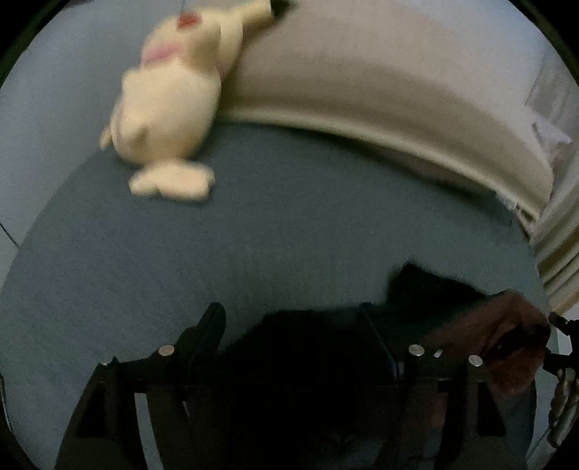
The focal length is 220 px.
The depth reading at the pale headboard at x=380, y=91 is 303 millimetres.
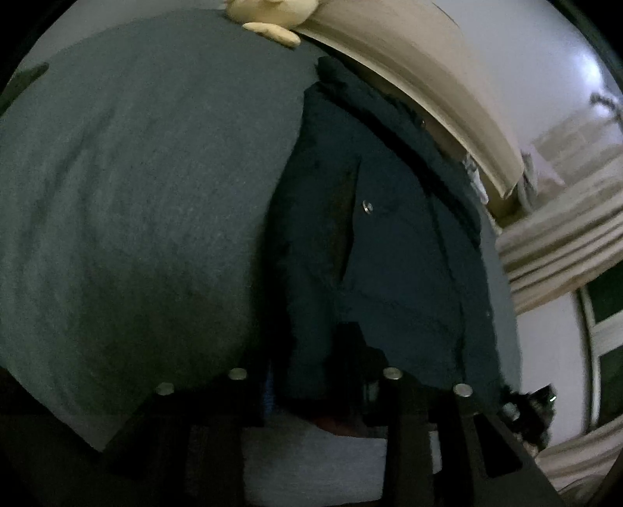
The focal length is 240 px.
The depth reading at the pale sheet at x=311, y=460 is 107 millimetres.
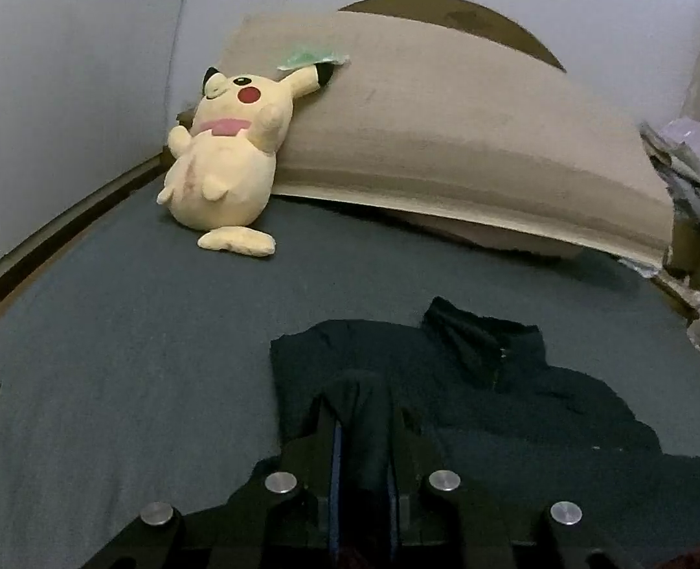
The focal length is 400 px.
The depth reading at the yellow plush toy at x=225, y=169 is 561 millimetres.
